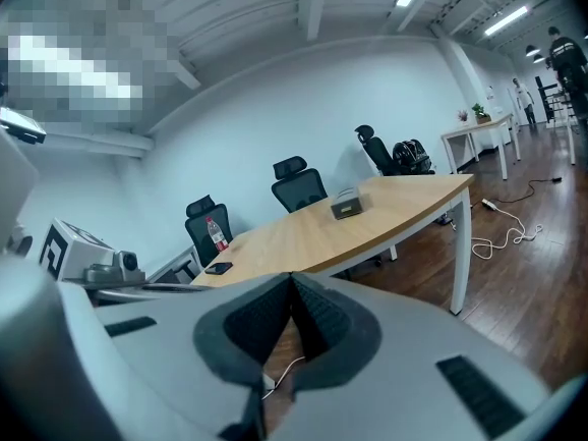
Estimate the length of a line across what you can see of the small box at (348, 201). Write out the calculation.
Actual span ≈ 11.9 cm
Opposite edges: (331, 207), (360, 198)
Span in the image = sqrt((360 - 331)^2 + (207 - 198)^2) = 30 px
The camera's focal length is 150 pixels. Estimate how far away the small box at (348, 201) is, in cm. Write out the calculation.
Distance from the camera = focal length * actual span / span in the image = 150 * 11.9 / 30 = 59.5 cm
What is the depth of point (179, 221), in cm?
194.1
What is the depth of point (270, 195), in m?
1.909
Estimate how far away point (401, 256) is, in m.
1.134
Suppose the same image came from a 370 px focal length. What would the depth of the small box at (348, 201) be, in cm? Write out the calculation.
Distance from the camera = focal length * actual span / span in the image = 370 * 11.9 / 30 = 146.8 cm
